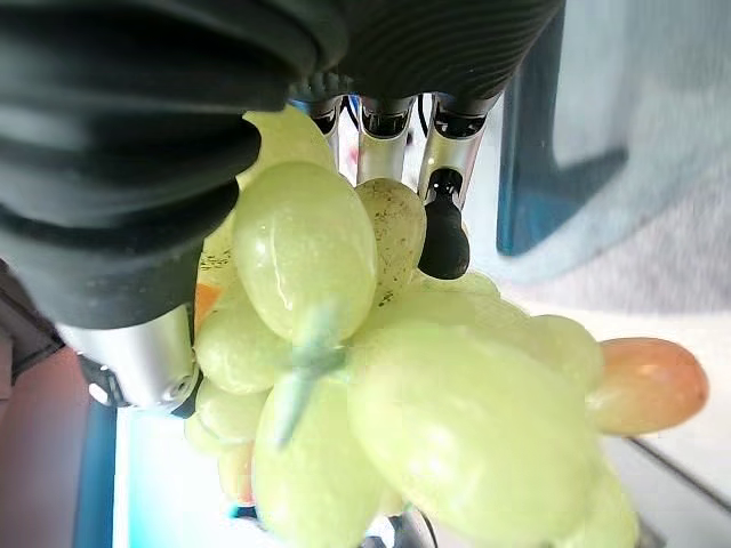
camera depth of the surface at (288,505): 7.3 centimetres.
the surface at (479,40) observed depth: 7.5 centimetres.
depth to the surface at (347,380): 7.9 centimetres.
